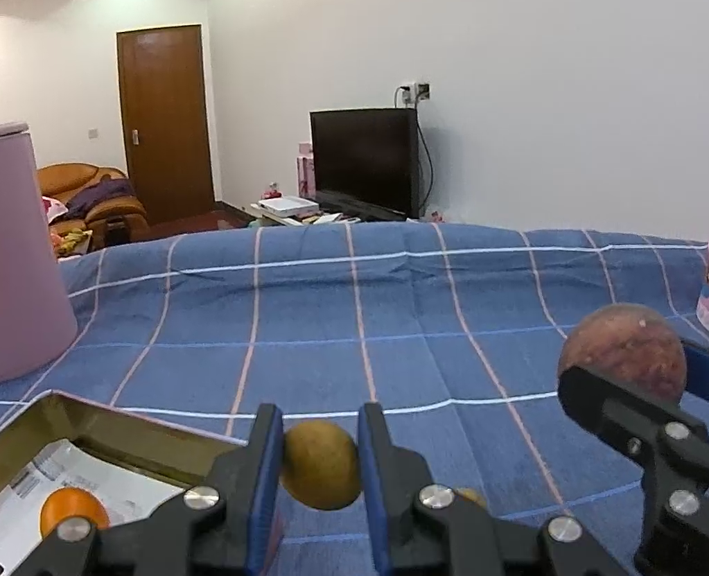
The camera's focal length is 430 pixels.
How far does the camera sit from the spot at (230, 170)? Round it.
Roughly 393 cm.

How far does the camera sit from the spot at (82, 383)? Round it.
Roughly 27 cm.

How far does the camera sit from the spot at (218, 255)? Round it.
Roughly 39 cm.

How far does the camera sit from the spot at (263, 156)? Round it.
Roughly 315 cm.

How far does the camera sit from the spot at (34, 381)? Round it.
Roughly 27 cm.

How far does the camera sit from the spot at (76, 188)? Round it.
Roughly 302 cm.

